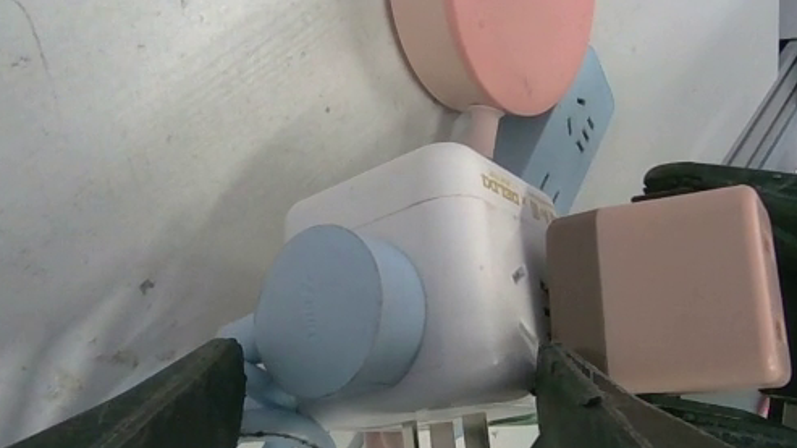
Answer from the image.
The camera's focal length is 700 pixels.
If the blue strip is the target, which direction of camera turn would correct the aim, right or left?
right

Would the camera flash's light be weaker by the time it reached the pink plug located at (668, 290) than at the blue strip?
no

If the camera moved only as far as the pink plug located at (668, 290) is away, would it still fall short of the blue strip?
yes

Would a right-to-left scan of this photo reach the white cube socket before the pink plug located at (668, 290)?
no

